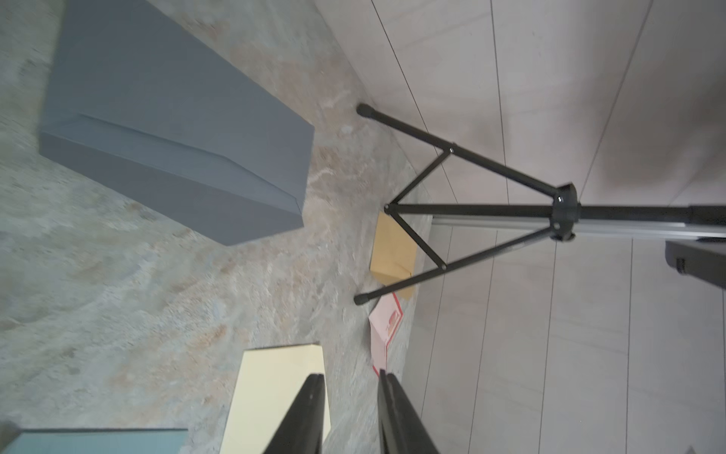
- nearest pick (the grey envelope at pixel x=177, y=129, pixel x=324, y=300): the grey envelope at pixel x=177, y=129
- pixel x=85, y=153/pixel x=378, y=311 closer to camera: pixel x=85, y=153
- camera-to-pixel x=84, y=325 distance: 17.4 centimetres
- farther of pixel x=264, y=358 and pixel x=185, y=330: pixel x=264, y=358
- depth to pixel x=530, y=303: 62.5 centimetres
